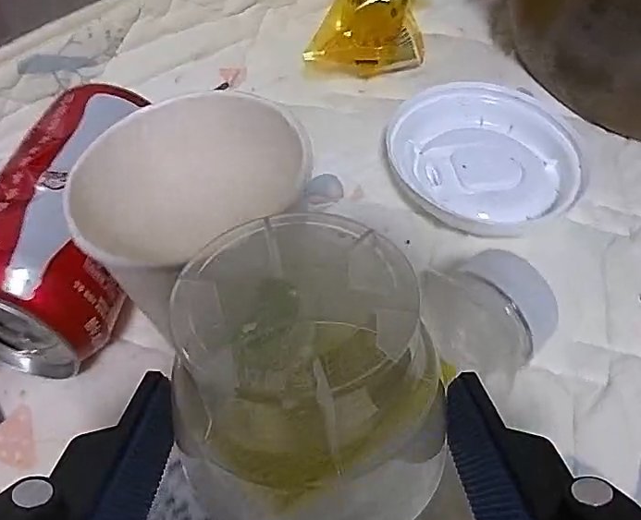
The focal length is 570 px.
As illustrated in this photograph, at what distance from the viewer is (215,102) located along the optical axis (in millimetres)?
172

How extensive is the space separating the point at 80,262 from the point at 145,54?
0.18 m

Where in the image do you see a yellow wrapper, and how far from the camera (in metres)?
(374,7), 0.282 metres

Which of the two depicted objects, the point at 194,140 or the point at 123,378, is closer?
the point at 194,140

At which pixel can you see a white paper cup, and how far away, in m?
(182,185), 0.175 m

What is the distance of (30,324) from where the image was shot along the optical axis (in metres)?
0.17

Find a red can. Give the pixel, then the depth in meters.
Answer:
(41,240), 0.169 meters

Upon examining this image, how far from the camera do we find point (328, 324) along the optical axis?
110 mm

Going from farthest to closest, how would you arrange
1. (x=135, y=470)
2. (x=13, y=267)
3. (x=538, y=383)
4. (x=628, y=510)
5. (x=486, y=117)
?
(x=486, y=117) > (x=538, y=383) > (x=13, y=267) > (x=135, y=470) > (x=628, y=510)

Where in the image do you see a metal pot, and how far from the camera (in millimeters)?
(630, 17), 225 millimeters

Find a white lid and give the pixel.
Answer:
(484, 167)

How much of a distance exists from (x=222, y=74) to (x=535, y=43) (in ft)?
0.60

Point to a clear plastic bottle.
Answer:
(474, 327)

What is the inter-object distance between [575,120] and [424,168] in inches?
3.97

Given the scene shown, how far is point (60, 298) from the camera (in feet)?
0.56

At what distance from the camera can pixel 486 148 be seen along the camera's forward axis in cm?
27.1

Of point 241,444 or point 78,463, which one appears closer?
point 78,463

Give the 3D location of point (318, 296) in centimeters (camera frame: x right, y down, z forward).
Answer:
(0.0, 0.7, 11.3)

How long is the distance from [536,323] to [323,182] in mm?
127

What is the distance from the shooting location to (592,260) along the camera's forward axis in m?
0.23

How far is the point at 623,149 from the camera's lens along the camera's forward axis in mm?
271

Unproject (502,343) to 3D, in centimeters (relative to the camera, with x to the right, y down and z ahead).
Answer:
(5.9, 2.7, 17.6)

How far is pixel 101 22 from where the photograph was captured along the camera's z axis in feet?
0.93
